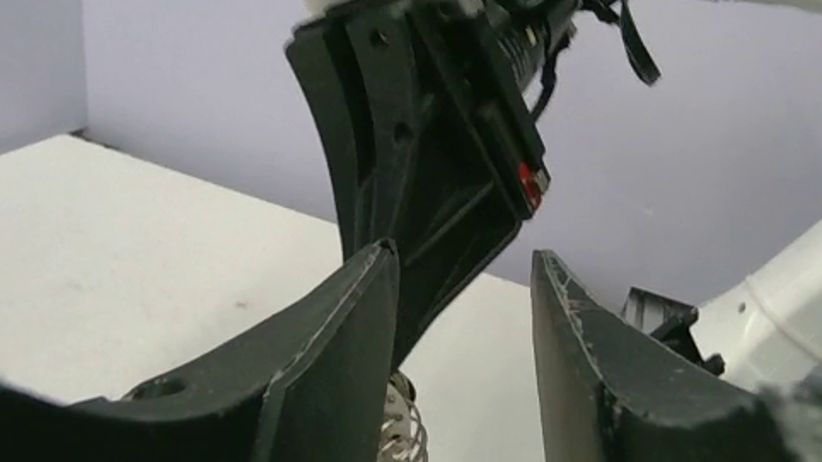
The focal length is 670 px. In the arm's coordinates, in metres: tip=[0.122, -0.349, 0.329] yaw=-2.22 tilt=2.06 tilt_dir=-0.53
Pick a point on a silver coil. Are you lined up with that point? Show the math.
Silver coil: at (405, 452)
Going straight down, the gripper lands: below the image
Error right in the image ≈ -0.001 m
Error up in the image ≈ 0.036 m
Image right, in the arm's axes = (cos(yaw), sin(yaw)) = (cos(-2.22), sin(-2.22)) = (-0.605, -0.797)
Image up, in the arm's axes = (-sin(yaw), cos(yaw)) = (0.797, -0.605)
Move = error right · image right + error up · image up = -0.001 · (-0.605, -0.797) + 0.036 · (0.797, -0.605) = (0.029, -0.021) m
New position = tip + move = (0.122, -0.349) + (0.029, -0.021) = (0.151, -0.370) m
Length of the move = √(0.029² + (-0.021)²) = 0.036 m
Lined up (within 0.02 m)? 0.036 ≥ 0.02, so no
